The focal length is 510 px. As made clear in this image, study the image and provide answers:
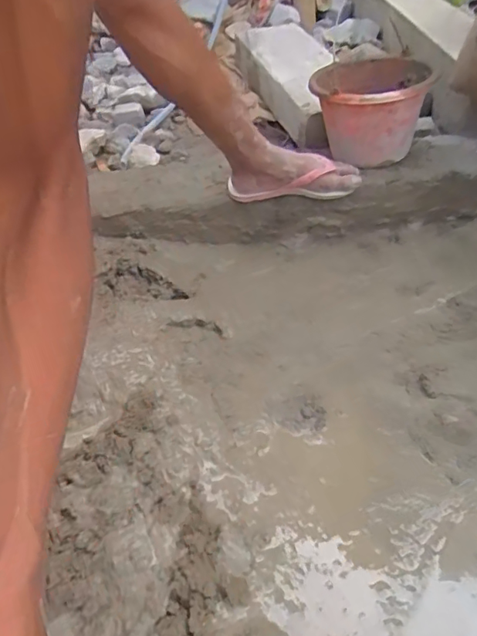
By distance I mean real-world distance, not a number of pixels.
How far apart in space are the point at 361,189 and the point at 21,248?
0.795 metres

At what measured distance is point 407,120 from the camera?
0.953 m

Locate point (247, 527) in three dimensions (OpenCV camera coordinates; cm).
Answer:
(1.1, 25.3, 61.6)

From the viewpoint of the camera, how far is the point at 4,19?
216 mm

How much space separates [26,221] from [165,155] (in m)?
1.034

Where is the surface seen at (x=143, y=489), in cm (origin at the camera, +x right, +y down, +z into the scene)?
(-11.5, 20.7, 61.5)

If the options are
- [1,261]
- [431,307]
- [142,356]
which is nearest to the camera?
[1,261]

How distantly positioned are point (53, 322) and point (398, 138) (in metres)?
0.874

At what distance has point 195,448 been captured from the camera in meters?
0.663

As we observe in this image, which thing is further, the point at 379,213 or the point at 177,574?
the point at 379,213

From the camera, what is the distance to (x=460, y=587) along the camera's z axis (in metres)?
0.569

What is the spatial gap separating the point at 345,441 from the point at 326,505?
0.321ft

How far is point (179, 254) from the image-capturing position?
1019 mm

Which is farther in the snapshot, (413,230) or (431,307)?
(413,230)

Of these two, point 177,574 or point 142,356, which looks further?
point 142,356

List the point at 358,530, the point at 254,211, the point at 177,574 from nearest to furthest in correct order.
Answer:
1. the point at 177,574
2. the point at 358,530
3. the point at 254,211

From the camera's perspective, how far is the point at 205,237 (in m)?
1.054

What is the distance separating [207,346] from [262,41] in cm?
97.4

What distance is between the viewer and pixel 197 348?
806 mm

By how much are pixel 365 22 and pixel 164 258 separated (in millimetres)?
1110

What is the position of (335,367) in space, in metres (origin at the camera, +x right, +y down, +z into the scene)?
(0.150, 0.076, 0.793)

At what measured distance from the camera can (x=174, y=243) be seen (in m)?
1.034

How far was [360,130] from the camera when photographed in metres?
0.943
